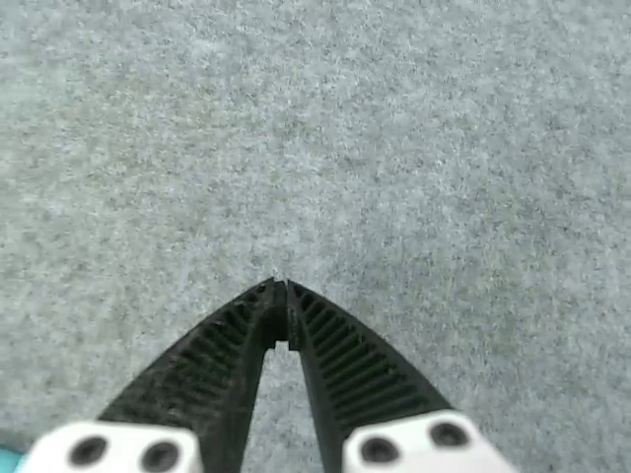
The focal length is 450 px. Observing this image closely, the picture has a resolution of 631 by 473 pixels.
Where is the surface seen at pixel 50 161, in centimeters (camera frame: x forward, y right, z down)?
(18.8, -10.8, -2.9)

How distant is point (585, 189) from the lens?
21.3 centimetres

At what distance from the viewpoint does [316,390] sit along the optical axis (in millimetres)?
95

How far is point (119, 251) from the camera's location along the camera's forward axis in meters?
0.182

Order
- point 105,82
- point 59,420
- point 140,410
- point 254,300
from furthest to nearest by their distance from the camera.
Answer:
1. point 105,82
2. point 59,420
3. point 254,300
4. point 140,410

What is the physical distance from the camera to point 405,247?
0.195 m

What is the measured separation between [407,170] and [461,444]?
0.145 metres

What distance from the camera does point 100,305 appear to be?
17.6 centimetres

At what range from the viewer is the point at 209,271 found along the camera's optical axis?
182 mm

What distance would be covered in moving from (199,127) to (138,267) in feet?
0.217

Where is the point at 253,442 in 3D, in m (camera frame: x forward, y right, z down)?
(0.169, -0.021, 0.080)

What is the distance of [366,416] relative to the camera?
0.085 m

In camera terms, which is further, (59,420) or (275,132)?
(275,132)

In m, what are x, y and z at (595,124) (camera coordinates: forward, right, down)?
(0.224, 0.143, -0.053)

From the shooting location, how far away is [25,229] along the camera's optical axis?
0.181 m

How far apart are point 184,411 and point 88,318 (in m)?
0.110

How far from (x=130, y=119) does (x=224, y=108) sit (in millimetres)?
41

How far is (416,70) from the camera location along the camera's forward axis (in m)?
0.220

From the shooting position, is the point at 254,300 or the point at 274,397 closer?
the point at 254,300

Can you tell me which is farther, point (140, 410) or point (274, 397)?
point (274, 397)

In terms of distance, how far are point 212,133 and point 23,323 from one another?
4.19 inches

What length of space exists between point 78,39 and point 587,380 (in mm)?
268

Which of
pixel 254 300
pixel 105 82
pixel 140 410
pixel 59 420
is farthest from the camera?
pixel 105 82
